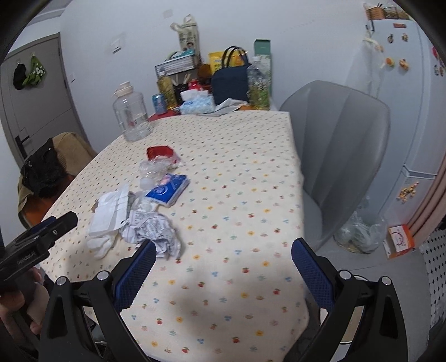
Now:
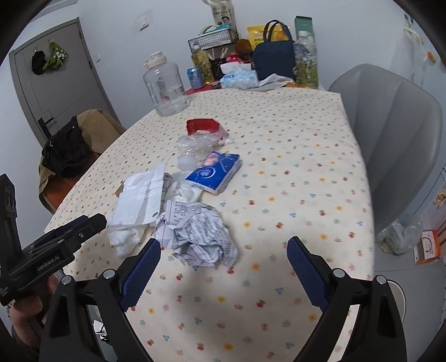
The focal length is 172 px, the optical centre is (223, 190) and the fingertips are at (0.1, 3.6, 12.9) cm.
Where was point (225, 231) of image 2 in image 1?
[170, 230]
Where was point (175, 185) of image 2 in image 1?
[137, 201]
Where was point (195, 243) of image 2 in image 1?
[150, 239]
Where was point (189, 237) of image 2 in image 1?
[145, 235]
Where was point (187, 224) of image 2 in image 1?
[143, 225]
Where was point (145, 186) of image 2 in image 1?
[114, 201]
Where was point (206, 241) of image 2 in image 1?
[156, 236]
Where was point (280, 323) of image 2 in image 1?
[217, 299]
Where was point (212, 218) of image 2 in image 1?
[161, 221]
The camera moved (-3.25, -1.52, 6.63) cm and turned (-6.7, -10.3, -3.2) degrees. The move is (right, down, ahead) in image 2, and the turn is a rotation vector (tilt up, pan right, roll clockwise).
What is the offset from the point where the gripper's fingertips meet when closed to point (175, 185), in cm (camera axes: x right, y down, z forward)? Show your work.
In image 1: (137, 201)
Lens distortion: small
With the camera's turn undone = (137, 201) rotated by (6.7, 10.3, 3.2) degrees = (173, 177)
Shift in y = 177 − 185 = -8 px, too small to triangulate
Depth by eye ≈ 22.7 cm
Right of the camera = (x − centre x) × depth ÷ focal length = (175 − 223) × 22.7 ÷ 172 = -6.3 cm
Down from the camera = (y − centre y) × depth ÷ focal length = (185 − 190) × 22.7 ÷ 172 = -0.7 cm
From the fingertips = (right, down, depth) − fingertips = (-6.3, -0.7, 22.7) − (0.1, 3.6, 12.9) = (-6.4, -4.3, 9.8) cm
Between the fingers? no
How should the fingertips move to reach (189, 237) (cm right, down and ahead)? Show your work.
In image 1: (145, 235)
Lens distortion: significant, but it mostly cancels in the depth
With the camera's turn undone = (145, 235) rotated by (6.7, 10.3, 3.2) degrees = (179, 209)
Shift in y = 209 − 237 = -28 px
Pixels from centre = 209 − 190 = 19 px
Depth = (focal length × move down − pixels from centre × move ahead) ÷ shift = (172 × (-1.52) − 19 × 6.63) ÷ (-28) = (-261.44 − 125.97) ÷ (-28) = -387.41 ÷ (-28) = 13.8 cm
Right of the camera = (x − centre x) × depth ÷ focal length = (189 − 223) × 13.8 ÷ 172 = -2.7 cm
Down from the camera = (y − centre y) × depth ÷ focal length = (237 − 190) × 13.8 ÷ 172 = 3.8 cm
From the fingertips = (right, down, depth) − fingertips = (-2.7, 3.8, 13.8) − (0.1, 3.6, 12.9) = (-2.8, 0.2, 0.9) cm
Between the fingers? maybe
